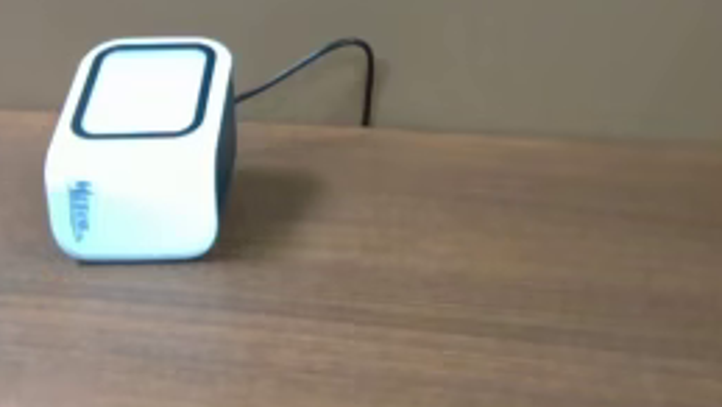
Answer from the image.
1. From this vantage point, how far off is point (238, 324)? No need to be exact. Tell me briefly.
Along the camera's viewing axis, point (238, 324) is 17 inches out.
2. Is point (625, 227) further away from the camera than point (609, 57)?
No.
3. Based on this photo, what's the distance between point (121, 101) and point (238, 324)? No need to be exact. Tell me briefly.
Taking depth into account, point (121, 101) and point (238, 324) are 6 inches apart.
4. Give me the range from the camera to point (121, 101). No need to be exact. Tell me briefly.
From the viewpoint of this photo, point (121, 101) is 20 inches away.
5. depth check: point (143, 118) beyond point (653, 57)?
No.
